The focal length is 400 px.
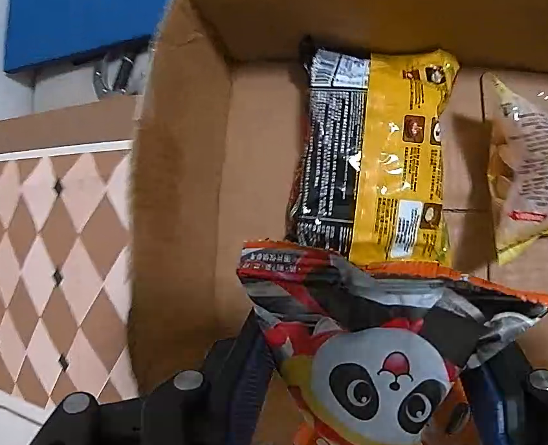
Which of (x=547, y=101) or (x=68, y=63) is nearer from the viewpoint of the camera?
(x=547, y=101)

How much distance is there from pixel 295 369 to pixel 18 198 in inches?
14.42

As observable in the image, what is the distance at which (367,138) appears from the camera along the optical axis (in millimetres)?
231

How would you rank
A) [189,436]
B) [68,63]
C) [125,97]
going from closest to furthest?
[189,436] < [125,97] < [68,63]

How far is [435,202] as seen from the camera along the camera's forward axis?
22.5cm

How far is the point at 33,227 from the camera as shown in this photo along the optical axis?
1.100 ft

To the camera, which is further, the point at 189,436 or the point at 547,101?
the point at 547,101

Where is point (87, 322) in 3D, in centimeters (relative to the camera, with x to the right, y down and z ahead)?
(-16.7, 8.7, 31.6)

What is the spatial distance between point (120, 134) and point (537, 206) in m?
0.32

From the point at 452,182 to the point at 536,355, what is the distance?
14.2cm

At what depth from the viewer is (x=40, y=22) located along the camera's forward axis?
614 mm

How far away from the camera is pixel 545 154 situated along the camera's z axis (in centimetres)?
18.5

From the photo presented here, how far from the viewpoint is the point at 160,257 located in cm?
21.2

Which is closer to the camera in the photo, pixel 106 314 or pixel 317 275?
pixel 317 275

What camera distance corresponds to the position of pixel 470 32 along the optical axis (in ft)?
0.69

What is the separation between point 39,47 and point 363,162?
2.347 feet

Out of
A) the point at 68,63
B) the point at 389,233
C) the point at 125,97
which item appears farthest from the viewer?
the point at 68,63

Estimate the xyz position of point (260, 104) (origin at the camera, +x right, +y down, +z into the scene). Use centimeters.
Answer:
(-1.2, -8.5, 28.3)

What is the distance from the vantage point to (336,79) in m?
0.24

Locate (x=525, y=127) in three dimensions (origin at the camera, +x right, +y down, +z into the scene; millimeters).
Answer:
(144, -55, 194)

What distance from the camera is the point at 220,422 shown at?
0.248ft

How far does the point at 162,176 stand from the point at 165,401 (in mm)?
154

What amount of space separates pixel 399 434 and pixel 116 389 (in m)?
0.29
